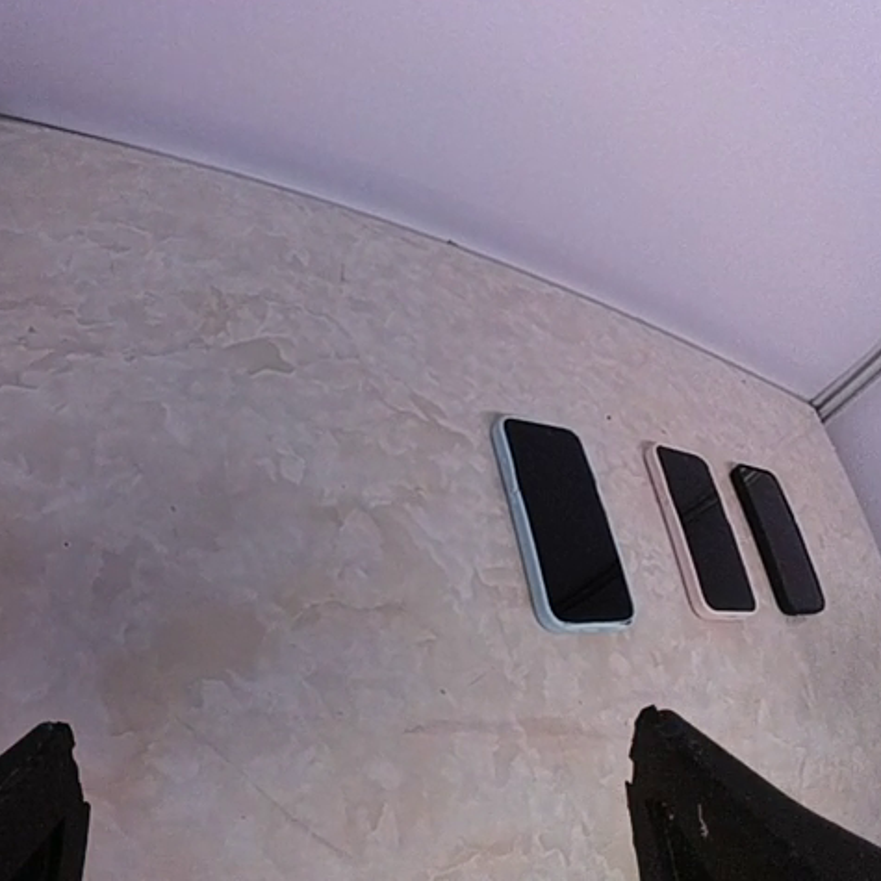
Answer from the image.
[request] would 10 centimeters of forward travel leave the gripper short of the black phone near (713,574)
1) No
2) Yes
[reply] 2) Yes
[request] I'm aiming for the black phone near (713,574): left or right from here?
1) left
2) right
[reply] 2) right
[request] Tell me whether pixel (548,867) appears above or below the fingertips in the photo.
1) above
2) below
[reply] 2) below
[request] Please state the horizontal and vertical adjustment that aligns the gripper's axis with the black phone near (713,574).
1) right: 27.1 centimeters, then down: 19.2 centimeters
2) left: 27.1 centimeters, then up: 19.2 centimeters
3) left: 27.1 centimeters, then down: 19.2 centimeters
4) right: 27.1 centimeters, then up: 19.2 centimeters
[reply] 1) right: 27.1 centimeters, then down: 19.2 centimeters
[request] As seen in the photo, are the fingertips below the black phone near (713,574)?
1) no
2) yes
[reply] 2) yes
